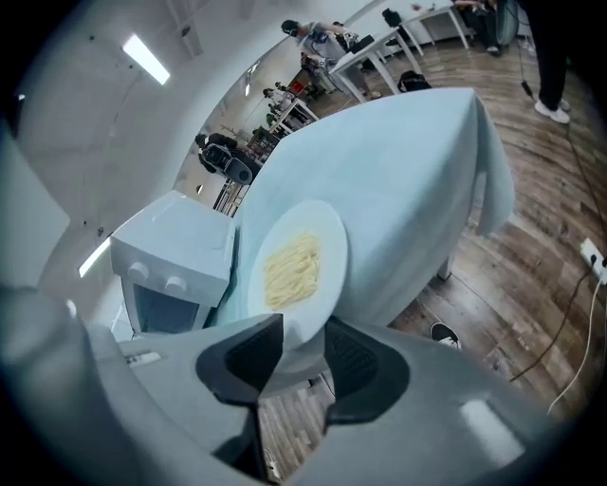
more distant: the spot at pixel (375, 253) or the spot at pixel (223, 277) ... The spot at pixel (223, 277)
nearer to lens (the spot at pixel (284, 194) / the spot at pixel (421, 135)) ... The spot at pixel (421, 135)
the spot at pixel (356, 221) camera range ... 10.9 cm
est. distance the spot at pixel (421, 135) to the spot at pixel (268, 311) ... 21.5 cm
the spot at pixel (226, 303) farther than the spot at pixel (268, 311) by ... 15.2 cm
true distance the spot at pixel (226, 303) to the spot at pixel (375, 253) ... 32.6 cm
